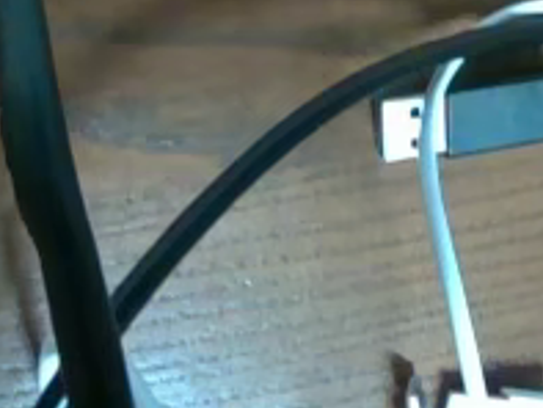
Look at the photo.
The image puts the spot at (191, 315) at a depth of 16.5 centimeters.
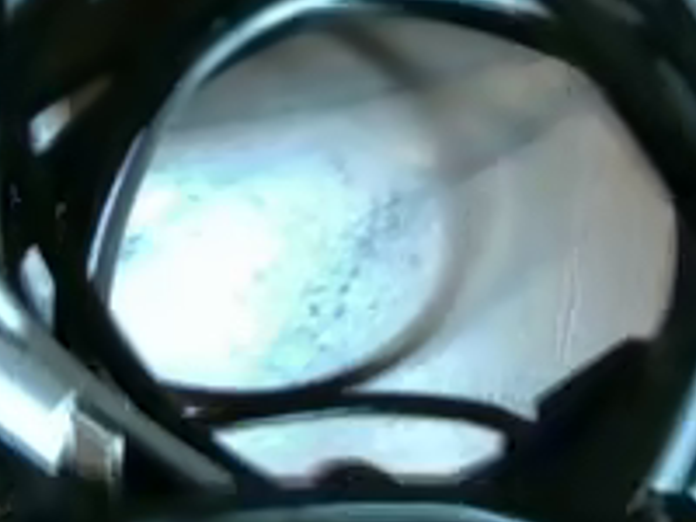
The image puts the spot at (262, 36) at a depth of 17.5 centimeters.
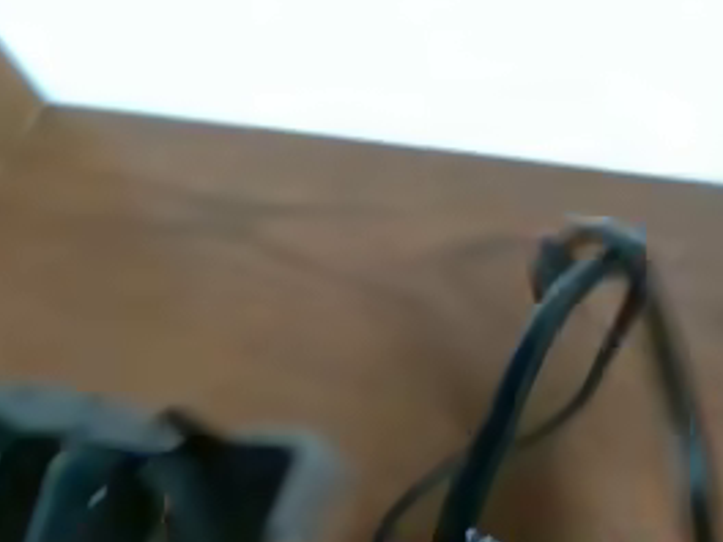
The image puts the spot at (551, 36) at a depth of 54.0 centimeters.
